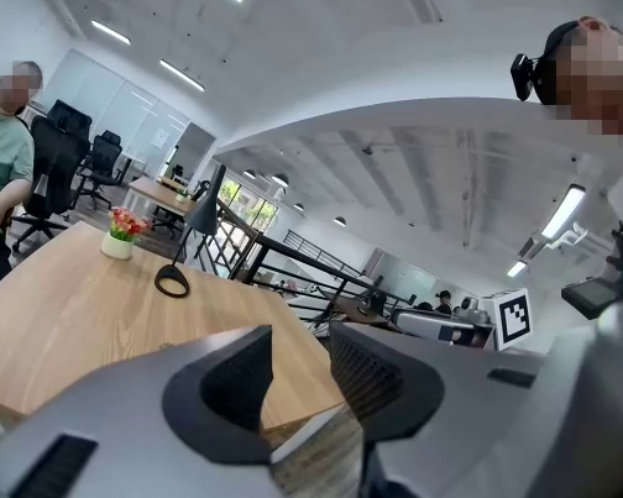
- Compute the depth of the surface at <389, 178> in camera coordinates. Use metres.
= 3.92
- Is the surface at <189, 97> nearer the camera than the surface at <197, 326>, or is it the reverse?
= surface at <197, 326>
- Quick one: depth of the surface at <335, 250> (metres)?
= 6.20
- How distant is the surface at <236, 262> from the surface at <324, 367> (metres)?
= 1.10
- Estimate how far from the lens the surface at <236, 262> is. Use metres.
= 1.50
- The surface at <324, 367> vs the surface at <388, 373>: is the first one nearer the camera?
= Nope
